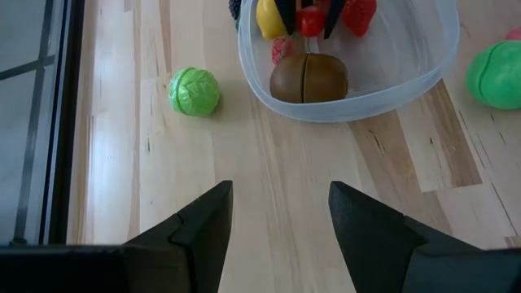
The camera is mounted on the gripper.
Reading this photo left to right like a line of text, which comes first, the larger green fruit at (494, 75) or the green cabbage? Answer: the green cabbage
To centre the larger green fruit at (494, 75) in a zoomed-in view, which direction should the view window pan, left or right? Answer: right
